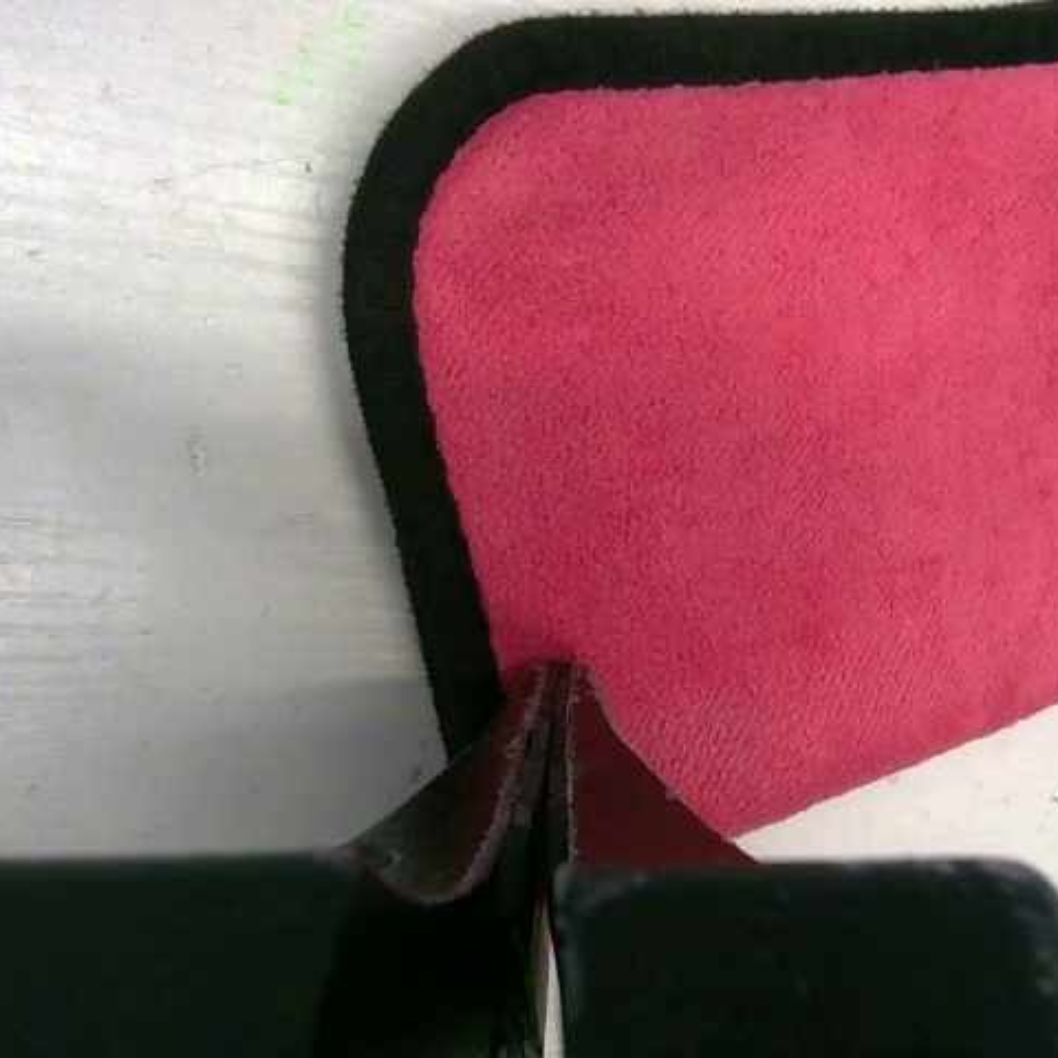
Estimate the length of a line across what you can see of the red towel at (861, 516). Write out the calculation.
Real span: about 13.2 cm
Opposite edges: (813, 78), (889, 771)
Span in pixels = sqrt((889 - 813)^2 + (771 - 78)^2) = 697 px
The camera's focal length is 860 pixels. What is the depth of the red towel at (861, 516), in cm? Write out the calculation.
Depth = focal length * real span / span in pixels = 860 * 13.2 / 697 = 16.3 cm
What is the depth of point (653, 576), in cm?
14.9
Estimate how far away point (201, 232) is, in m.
0.117
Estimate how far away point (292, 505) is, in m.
0.129
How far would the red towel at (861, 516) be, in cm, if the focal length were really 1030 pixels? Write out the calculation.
Depth = focal length * real span / span in pixels = 1030 * 13.2 / 697 = 19.5 cm
